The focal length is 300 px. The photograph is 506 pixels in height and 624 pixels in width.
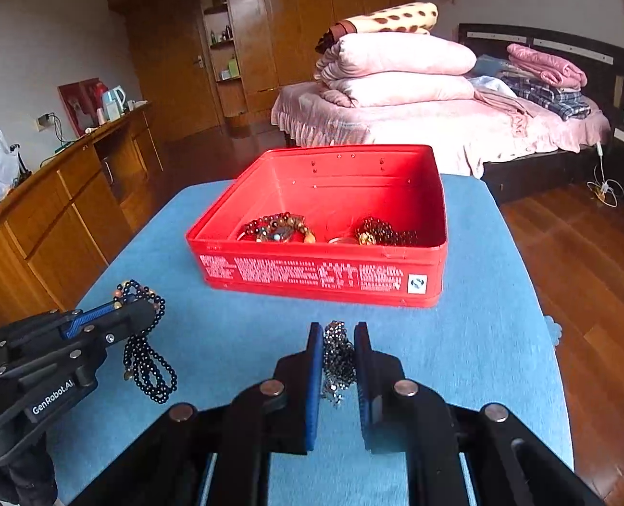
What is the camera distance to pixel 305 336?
0.245m

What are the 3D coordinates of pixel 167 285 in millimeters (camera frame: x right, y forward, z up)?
(-180, 334, -39)

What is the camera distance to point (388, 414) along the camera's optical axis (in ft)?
0.226

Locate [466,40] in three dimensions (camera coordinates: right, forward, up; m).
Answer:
(1.525, 2.145, 2.232)

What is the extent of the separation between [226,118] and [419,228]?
3.570m

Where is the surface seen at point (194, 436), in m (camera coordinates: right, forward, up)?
(-0.032, 0.061, -0.047)

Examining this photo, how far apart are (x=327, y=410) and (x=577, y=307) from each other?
3.313ft

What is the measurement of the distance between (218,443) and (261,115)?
11.580 feet

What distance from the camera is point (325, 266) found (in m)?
0.244

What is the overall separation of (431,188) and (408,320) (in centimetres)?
17.2

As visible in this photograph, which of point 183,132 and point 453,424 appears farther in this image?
point 183,132

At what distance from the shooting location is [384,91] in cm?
100.7

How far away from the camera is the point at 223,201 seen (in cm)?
34.1

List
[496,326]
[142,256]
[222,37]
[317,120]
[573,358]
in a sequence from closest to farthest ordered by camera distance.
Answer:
[496,326], [142,256], [573,358], [317,120], [222,37]

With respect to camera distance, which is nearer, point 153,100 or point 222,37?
point 222,37

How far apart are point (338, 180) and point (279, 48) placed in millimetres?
3158

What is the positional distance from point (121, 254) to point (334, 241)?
35.6 centimetres

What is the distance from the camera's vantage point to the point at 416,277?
225 mm

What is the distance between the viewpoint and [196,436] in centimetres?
6.3

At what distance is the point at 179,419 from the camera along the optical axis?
0.063 metres

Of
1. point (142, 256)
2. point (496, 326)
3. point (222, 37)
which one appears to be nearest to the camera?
point (496, 326)

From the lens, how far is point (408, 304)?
24.6 cm

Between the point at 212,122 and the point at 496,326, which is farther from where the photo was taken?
the point at 212,122
